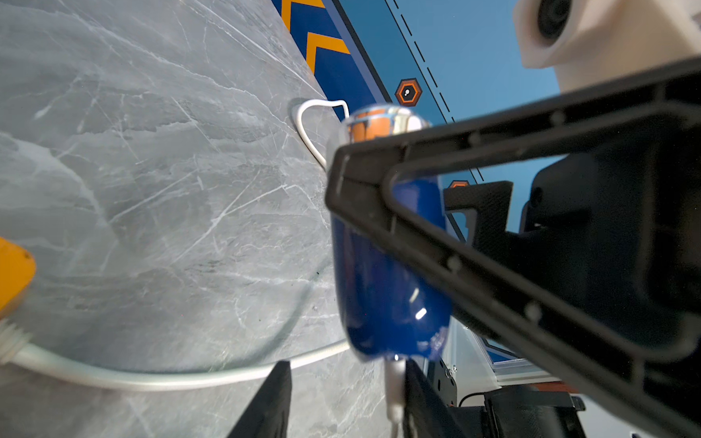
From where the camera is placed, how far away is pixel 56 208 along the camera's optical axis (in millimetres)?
136

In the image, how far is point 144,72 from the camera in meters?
0.204

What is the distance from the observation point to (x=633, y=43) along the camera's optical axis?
90mm

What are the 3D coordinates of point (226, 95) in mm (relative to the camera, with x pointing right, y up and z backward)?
(-123, 115, -266)

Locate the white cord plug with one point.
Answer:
(394, 393)

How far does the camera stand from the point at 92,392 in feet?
0.399

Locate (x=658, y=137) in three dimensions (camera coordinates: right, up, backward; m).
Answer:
(0.059, 0.014, -0.052)

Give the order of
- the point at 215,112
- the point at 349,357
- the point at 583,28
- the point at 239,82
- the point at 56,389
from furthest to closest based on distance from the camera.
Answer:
the point at 239,82, the point at 349,357, the point at 215,112, the point at 56,389, the point at 583,28

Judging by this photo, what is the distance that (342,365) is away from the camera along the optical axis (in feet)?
0.834

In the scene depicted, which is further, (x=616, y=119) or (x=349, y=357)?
(x=349, y=357)

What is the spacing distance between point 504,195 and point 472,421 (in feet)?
0.960

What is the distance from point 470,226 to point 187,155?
20.5 centimetres

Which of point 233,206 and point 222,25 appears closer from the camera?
point 233,206

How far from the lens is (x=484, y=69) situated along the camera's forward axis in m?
0.440

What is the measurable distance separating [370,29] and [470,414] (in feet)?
1.816

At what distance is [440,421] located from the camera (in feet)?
0.227

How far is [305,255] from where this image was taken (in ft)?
0.887

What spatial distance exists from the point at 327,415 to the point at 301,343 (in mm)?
58
